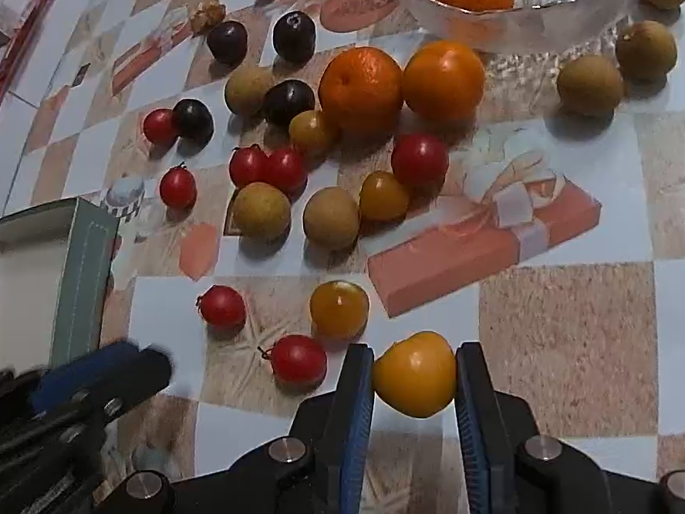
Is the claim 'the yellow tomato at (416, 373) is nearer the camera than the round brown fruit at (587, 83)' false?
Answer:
no
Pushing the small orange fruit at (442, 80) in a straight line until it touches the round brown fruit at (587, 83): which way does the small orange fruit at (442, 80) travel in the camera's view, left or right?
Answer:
right
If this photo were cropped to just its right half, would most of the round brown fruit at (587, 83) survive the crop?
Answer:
yes
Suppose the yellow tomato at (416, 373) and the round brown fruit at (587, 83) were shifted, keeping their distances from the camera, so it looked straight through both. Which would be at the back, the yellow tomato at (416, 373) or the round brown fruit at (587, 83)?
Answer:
the round brown fruit
